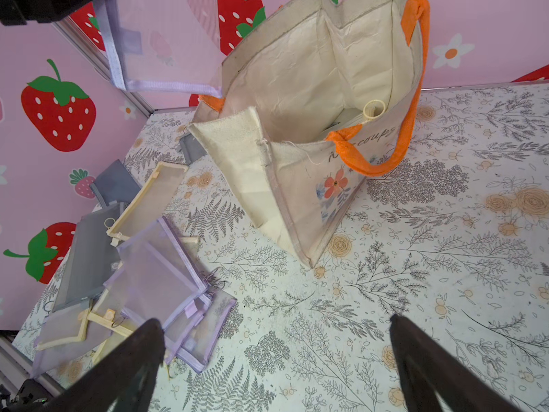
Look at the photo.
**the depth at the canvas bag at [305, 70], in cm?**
It's roughly 41.2 centimetres from the lens.

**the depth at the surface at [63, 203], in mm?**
The depth is 687 millimetres.

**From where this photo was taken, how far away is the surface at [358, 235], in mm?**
Roughly 400 millimetres.

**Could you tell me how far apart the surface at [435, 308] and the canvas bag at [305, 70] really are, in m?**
approx 0.408 metres

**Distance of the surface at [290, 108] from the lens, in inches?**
I'd say 18.1 inches.

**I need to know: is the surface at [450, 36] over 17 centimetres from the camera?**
yes

